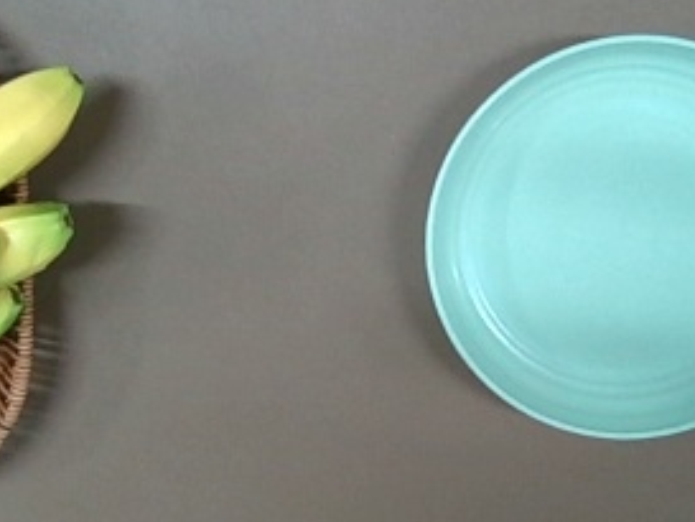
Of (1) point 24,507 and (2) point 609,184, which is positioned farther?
(1) point 24,507

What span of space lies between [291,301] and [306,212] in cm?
4.8

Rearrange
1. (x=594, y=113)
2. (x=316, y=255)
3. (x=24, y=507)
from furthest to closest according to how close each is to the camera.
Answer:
(x=24, y=507), (x=316, y=255), (x=594, y=113)

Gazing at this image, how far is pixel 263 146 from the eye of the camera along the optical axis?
1.643ft

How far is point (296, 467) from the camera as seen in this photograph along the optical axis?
1.767 feet

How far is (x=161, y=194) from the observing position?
512 millimetres

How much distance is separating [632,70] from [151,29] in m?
0.24

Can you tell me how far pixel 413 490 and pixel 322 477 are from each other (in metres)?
0.05

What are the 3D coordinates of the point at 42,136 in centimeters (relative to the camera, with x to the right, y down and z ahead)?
(-13.7, -5.6, 45.0)

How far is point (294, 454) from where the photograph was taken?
0.54 metres

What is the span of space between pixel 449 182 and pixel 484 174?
2.0 centimetres

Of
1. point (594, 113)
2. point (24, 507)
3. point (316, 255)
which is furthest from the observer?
point (24, 507)

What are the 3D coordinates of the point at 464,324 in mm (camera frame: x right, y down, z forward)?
(59, 32, 492)

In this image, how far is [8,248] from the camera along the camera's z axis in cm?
45.4

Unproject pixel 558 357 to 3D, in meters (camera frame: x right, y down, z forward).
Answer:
(0.108, 0.049, 0.501)

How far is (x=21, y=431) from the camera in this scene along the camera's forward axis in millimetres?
550

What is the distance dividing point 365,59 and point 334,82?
0.062ft

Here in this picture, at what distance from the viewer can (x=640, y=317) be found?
495mm

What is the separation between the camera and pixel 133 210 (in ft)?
1.69

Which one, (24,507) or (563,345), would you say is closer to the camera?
(563,345)

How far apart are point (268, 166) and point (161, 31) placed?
0.09m

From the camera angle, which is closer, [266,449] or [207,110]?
[207,110]

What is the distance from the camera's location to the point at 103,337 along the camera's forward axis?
532 millimetres
